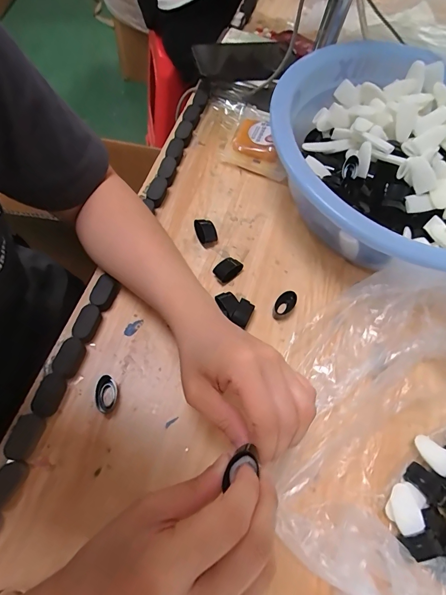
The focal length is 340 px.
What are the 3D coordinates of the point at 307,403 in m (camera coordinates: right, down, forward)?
(0.057, 0.072, 0.233)

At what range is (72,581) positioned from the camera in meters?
0.17

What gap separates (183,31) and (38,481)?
0.99 m

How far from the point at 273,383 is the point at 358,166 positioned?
36.3cm

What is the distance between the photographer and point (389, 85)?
47.0cm

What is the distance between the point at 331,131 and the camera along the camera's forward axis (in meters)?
0.49

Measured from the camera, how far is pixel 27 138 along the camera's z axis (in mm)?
271

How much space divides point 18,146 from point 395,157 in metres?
0.42

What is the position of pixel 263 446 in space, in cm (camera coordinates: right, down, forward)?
(2.5, 9.1, 21.1)

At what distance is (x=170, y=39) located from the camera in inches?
34.13

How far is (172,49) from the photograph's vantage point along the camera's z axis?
86.9 cm

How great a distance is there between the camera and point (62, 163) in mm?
302

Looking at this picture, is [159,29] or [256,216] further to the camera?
[159,29]

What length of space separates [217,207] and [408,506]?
37.8 cm

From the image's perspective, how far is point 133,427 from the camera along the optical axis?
12.68 inches

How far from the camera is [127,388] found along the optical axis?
0.34m

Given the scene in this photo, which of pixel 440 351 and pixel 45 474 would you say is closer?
pixel 45 474

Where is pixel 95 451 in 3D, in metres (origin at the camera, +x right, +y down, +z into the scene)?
(-0.115, 0.139, 0.309)

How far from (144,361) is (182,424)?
74 millimetres

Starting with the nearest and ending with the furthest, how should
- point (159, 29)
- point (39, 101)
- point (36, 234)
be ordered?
point (39, 101), point (36, 234), point (159, 29)

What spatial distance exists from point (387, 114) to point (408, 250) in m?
0.26

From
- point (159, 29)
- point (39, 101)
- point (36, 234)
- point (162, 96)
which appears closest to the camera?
point (39, 101)

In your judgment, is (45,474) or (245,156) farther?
(245,156)
